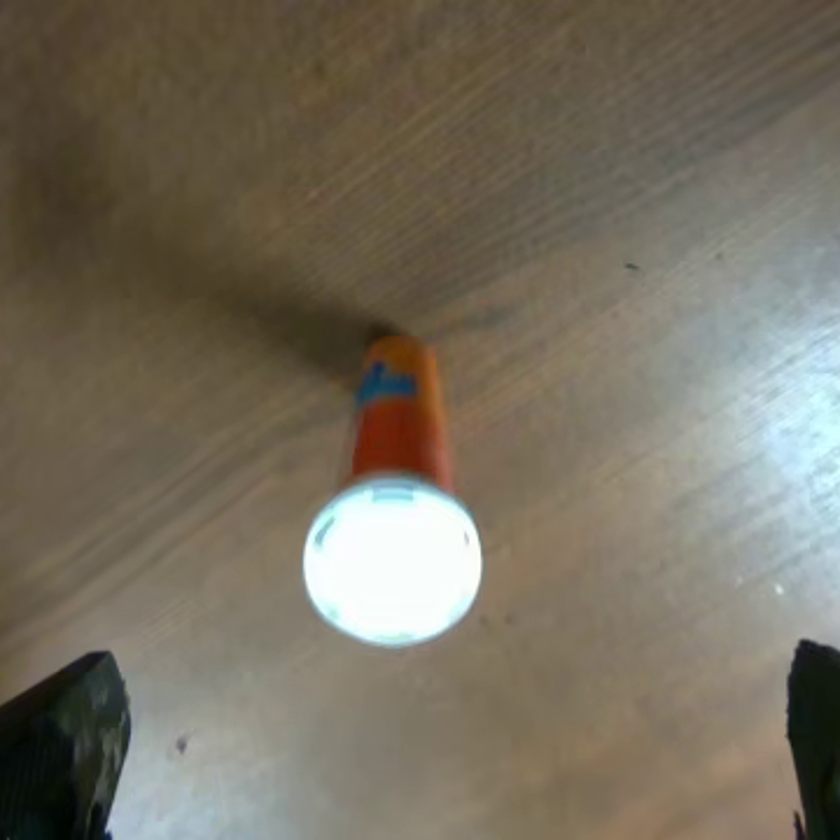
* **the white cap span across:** 3.5 cm
